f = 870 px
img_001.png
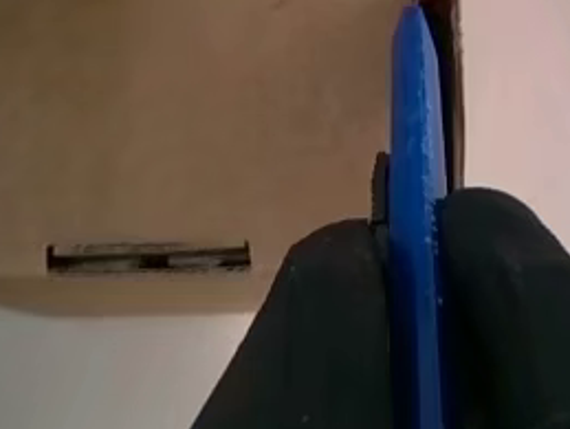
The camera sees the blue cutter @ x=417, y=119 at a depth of 95 millimetres.
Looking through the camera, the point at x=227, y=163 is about 128 millimetres away.
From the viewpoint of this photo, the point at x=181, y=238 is 127 millimetres away.
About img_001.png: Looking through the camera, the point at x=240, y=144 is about 128 millimetres away.
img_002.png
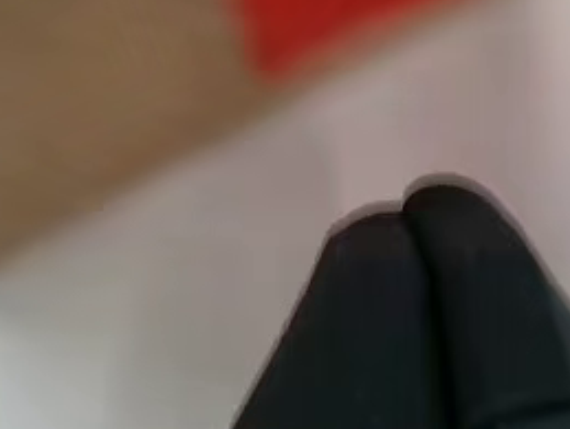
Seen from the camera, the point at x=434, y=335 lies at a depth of 69 millimetres.
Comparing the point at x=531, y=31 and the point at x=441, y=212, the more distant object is the point at x=531, y=31.
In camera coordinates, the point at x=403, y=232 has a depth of 80 millimetres.
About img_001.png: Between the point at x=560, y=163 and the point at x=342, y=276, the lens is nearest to the point at x=342, y=276.
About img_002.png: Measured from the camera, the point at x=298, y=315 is 72 millimetres away.
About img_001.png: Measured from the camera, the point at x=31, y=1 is 144 millimetres away.
